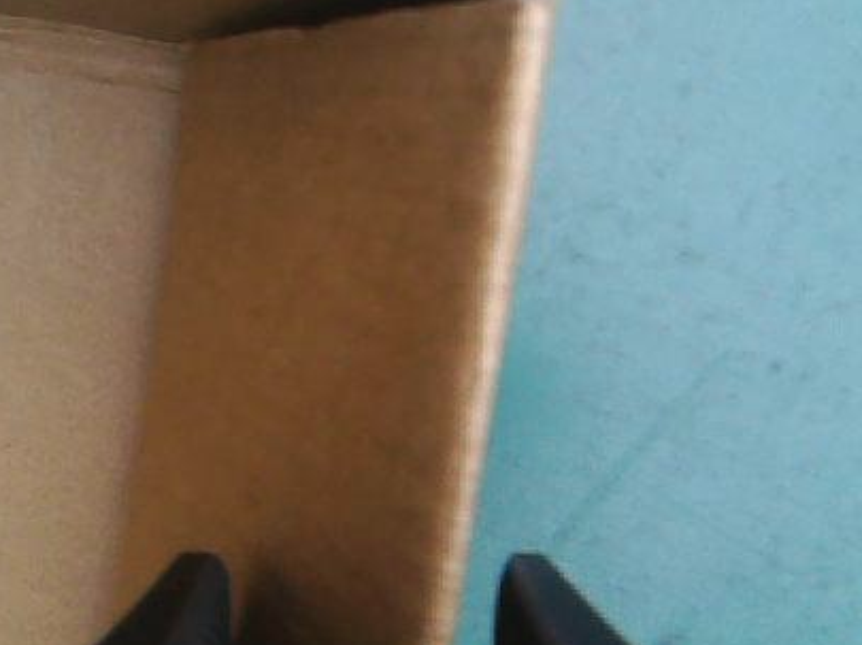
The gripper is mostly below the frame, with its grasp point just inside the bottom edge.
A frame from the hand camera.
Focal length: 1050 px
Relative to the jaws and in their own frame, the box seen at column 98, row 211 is 45mm left, 31mm up and 77mm forward.
